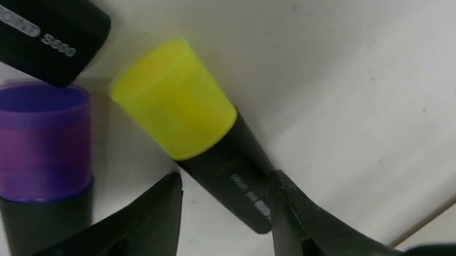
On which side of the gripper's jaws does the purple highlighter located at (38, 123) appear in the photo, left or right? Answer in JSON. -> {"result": "left"}
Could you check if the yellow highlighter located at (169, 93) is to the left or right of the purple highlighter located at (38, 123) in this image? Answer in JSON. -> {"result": "right"}
